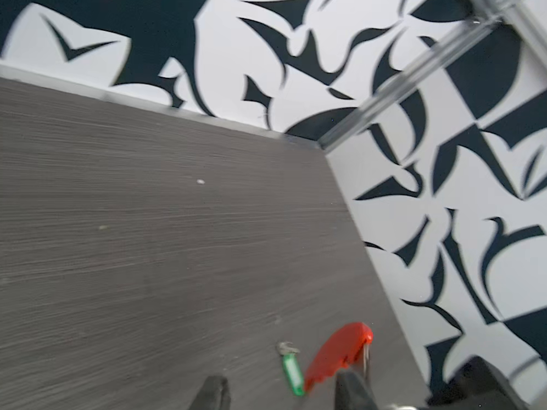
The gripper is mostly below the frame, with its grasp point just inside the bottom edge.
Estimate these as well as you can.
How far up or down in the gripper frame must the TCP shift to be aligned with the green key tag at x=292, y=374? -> down 33.0 centimeters
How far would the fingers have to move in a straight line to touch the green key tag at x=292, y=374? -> approx. 42.2 centimeters
